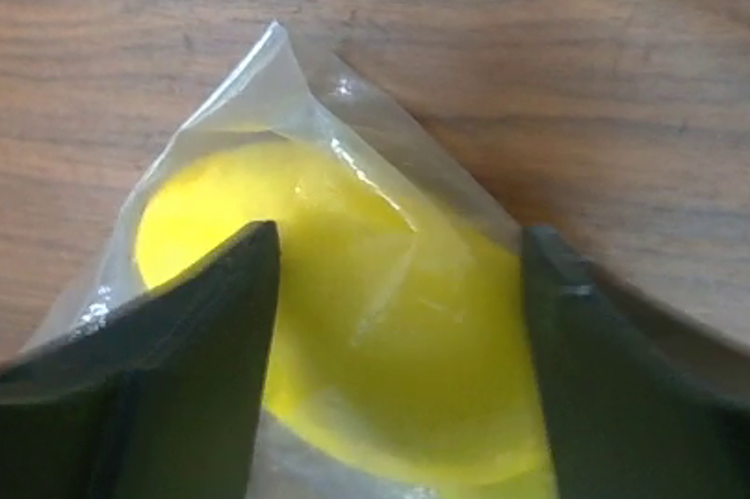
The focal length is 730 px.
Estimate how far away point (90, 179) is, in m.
0.225
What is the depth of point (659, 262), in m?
0.200
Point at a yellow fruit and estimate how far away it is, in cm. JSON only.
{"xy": [398, 364], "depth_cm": 14.5}
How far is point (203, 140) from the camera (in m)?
0.213
